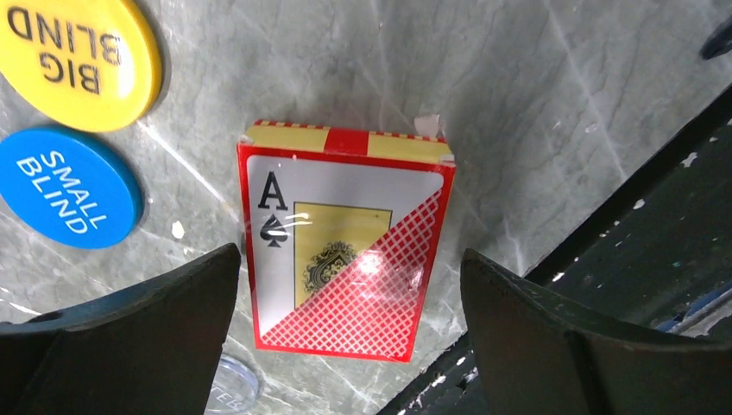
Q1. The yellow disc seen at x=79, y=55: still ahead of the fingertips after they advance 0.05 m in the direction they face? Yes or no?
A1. no

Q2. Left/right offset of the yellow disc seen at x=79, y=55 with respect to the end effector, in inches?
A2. About 3 in left, I think.

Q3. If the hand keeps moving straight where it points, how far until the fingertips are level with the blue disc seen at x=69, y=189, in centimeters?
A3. Around 1 cm forward.

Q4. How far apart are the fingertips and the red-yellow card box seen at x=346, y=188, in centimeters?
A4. Around 4 cm to the red-yellow card box seen at x=346, y=188.

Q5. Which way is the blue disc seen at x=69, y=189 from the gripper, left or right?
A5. Easy: left.

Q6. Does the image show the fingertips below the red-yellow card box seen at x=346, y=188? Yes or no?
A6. Yes.

